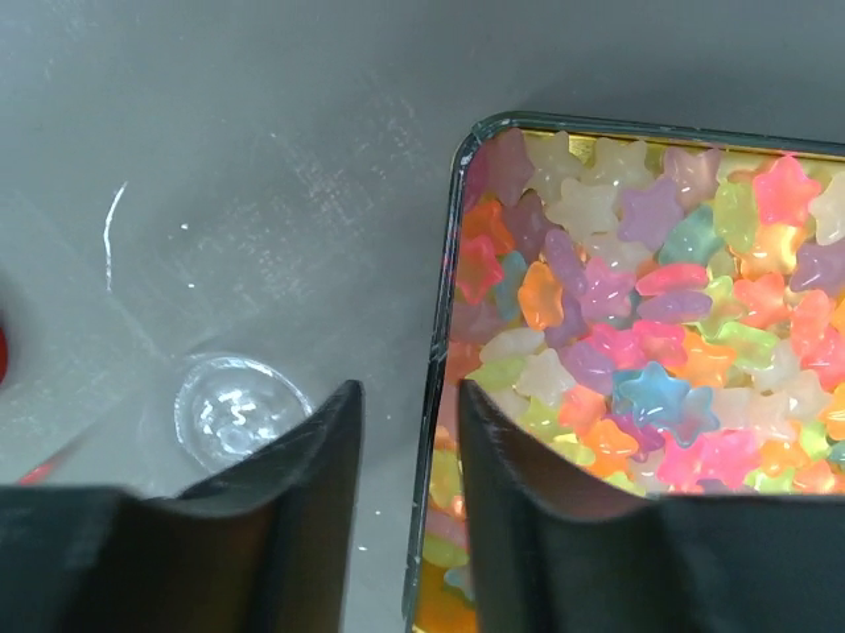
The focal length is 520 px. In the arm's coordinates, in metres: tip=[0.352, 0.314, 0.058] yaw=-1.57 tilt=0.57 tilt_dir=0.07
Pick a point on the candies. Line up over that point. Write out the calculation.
Candies: at (634, 358)
Spot straight below the gripper: (415, 343)
Gap right in the picture ~ 0.073 m
Gap up in the picture ~ 0.002 m
Picture right, in the arm's axes = (cos(yaw), sin(yaw)) = (cos(-1.57), sin(-1.57)) = (0.001, -1.000)
Picture up, in the arm's axes = (-sin(yaw), cos(yaw)) = (1.000, 0.001)
Move = gap right * picture right + gap up * picture up = 0.073 * (0.001, -1.000) + 0.002 * (1.000, 0.001) = (0.002, -0.073) m
Goal = tip + move = (0.352, 0.314) + (0.002, -0.073) = (0.354, 0.241) m
Distance to move = sqrt(0.002**2 + (-0.073)**2) = 0.073 m
Already lined up (within 0.02 m)? 0.073 >= 0.02, so no
